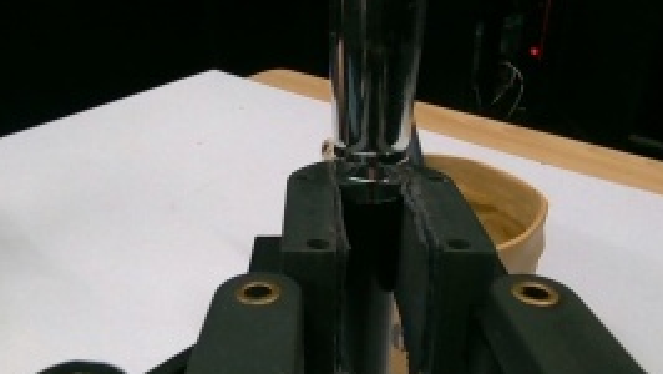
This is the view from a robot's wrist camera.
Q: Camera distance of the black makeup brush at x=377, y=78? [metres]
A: 0.086 metres
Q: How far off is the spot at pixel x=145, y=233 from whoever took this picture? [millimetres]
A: 340 millimetres
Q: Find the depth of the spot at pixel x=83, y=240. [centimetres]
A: 33.5 centimetres
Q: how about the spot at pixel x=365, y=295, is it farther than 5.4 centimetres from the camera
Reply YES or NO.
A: YES
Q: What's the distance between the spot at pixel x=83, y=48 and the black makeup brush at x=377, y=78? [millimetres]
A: 1205 millimetres
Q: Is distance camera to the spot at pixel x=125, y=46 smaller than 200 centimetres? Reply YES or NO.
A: YES
